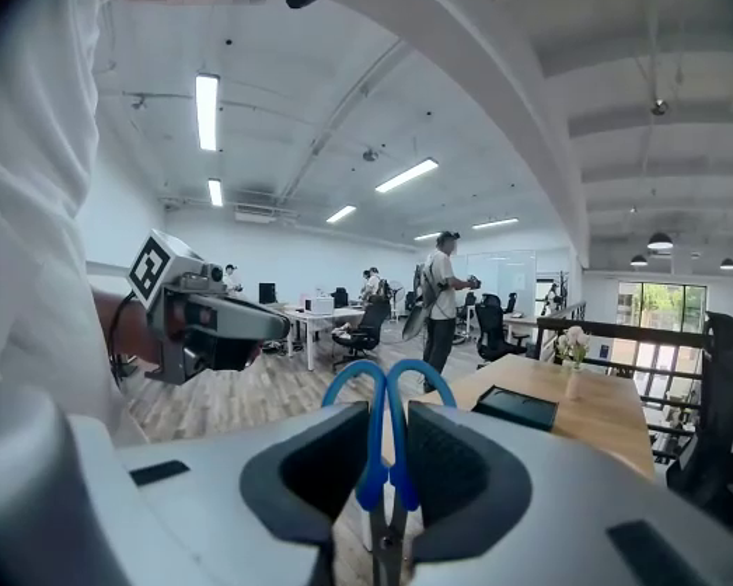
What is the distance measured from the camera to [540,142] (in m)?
0.921

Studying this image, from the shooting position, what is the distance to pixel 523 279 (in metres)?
4.804

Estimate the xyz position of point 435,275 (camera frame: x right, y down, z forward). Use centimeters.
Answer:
(70.6, -18.5, 209.7)

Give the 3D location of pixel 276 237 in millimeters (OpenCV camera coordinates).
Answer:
(-2394, -1471, 5402)

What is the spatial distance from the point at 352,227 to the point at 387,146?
312.3 cm

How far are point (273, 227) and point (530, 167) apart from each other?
5607 millimetres

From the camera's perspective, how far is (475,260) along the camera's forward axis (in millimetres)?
5744

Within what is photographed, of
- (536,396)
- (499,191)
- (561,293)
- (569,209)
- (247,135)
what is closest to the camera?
(536,396)

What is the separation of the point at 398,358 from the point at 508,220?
157.71 inches

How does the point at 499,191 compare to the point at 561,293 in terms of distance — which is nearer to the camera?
the point at 561,293

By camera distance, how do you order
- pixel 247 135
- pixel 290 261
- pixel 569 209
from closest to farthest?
pixel 569 209 < pixel 247 135 < pixel 290 261

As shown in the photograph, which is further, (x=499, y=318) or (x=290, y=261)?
(x=290, y=261)

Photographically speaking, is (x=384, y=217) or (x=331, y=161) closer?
(x=331, y=161)

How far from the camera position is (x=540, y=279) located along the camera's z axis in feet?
15.116

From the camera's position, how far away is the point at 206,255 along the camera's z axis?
14.808ft

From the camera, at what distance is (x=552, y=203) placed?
1.672 m

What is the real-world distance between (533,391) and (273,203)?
5850 mm

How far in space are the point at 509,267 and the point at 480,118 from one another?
4.102 m

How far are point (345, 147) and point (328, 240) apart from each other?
3.062m

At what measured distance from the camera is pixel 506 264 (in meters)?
5.132

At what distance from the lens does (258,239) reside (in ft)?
16.928

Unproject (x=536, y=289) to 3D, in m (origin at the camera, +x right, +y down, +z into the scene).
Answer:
(4.493, -0.130, 4.594)

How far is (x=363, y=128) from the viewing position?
110.00 inches
